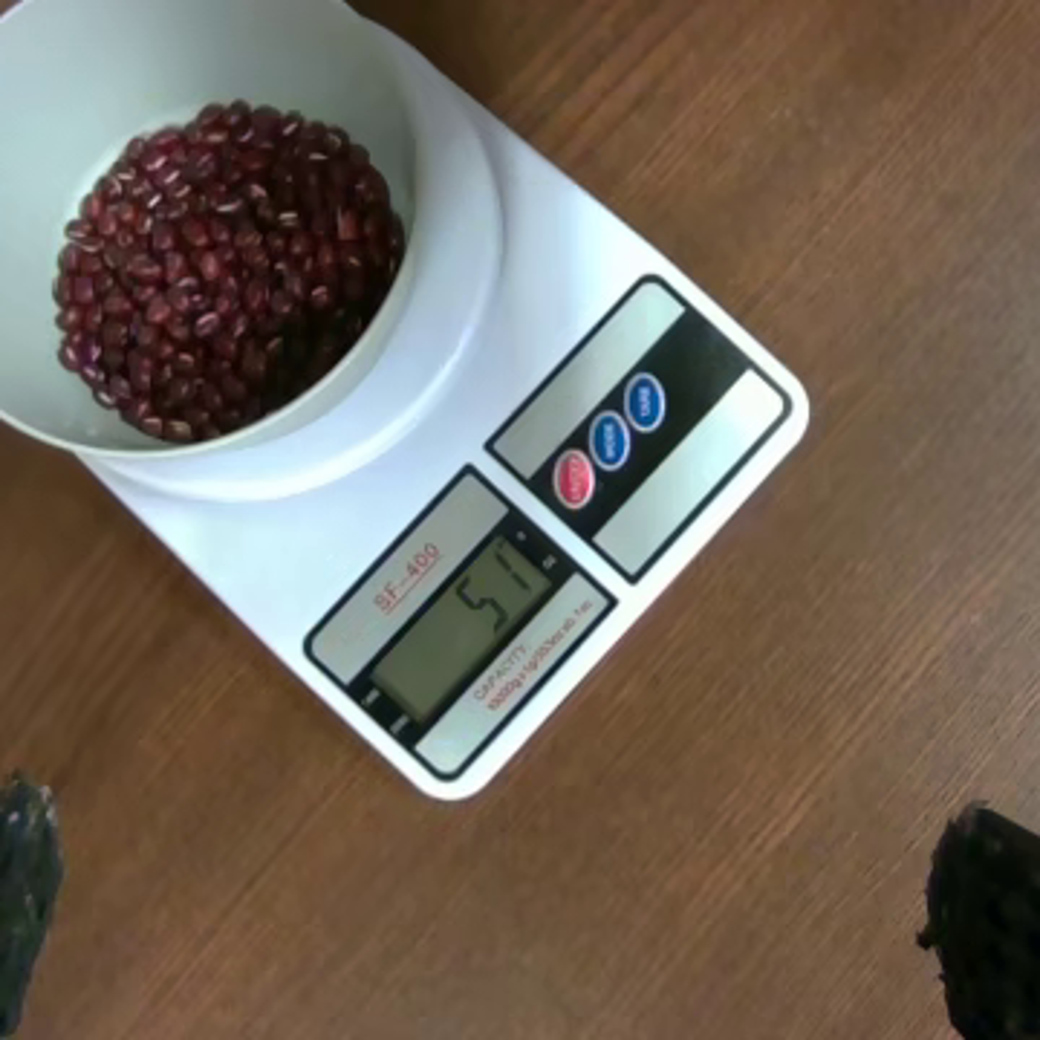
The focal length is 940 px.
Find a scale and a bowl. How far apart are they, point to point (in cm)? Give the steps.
Scale: at (440, 538), depth ≈ 25.5 cm
Bowl: at (82, 73), depth ≈ 23.1 cm
Offset across the image ≈ 14.5 cm
Depth offset = 25.5 - 23.1 = 2.4 cm
Total distance = sqrt(offset across the image^2 + depth offset^2) = sqrt(14.5^2 + 2.4^2) = 14.7 cm
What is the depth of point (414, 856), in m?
0.264
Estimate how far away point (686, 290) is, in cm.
26.0
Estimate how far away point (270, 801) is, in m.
0.269
